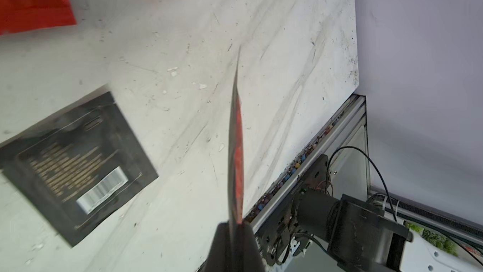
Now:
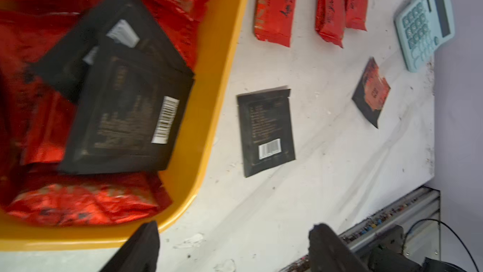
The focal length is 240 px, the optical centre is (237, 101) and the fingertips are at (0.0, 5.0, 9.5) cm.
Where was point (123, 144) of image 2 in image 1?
out of view
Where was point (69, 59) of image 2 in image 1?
out of view
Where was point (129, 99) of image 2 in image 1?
out of view
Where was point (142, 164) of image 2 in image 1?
out of view
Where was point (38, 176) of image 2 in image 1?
out of view
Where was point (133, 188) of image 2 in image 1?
out of view
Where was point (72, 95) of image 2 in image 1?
out of view
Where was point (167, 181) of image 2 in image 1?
out of view
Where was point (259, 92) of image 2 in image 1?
[42, 123]
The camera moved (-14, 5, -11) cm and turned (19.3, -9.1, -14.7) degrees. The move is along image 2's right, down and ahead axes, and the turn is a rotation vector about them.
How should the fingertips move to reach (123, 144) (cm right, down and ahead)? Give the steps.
Match in image 1: out of view, so can't triangulate
Depth ≈ 16.1 cm
Right of the camera ≈ -7.6 cm
Down from the camera ≈ 2.7 cm
Offset = (right, down, depth) - fingertips = (-7.6, 2.7, 16.1) - (0.0, 5.0, 9.5) = (-7.6, -2.3, 6.6) cm
Between the fingers? no
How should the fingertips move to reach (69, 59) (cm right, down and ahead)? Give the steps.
Match in image 1: out of view, so can't triangulate
Depth ≈ 13.8 cm
Right of the camera = (x - centre x) * depth / focal length = (69 - 237) * 13.8 / 240 = -9.7 cm
Down from the camera = (y - centre y) * depth / focal length = (59 - 101) * 13.8 / 240 = -2.4 cm
Offset = (right, down, depth) - fingertips = (-9.7, -2.4, 13.8) - (0.0, 5.0, 9.5) = (-9.7, -7.4, 4.3) cm
Between the fingers? no
